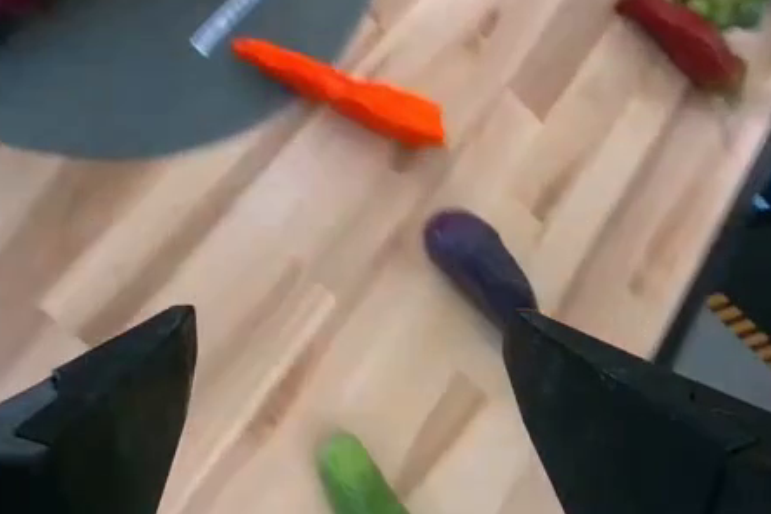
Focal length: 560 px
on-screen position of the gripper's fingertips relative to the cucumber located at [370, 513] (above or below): above
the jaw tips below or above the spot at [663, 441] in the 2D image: above
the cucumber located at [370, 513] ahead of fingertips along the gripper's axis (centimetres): 14.7
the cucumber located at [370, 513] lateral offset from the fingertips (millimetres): right 23
